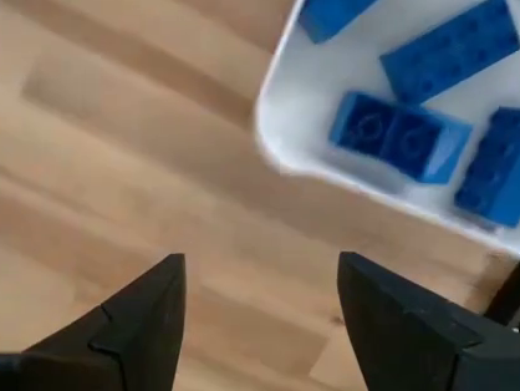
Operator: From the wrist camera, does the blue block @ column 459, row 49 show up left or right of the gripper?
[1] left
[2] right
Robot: [2]
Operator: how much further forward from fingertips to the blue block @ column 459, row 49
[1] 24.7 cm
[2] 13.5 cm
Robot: [2]
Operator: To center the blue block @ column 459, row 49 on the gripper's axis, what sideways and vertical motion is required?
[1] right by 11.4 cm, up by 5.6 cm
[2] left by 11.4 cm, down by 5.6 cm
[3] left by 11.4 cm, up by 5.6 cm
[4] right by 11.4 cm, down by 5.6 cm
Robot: [1]
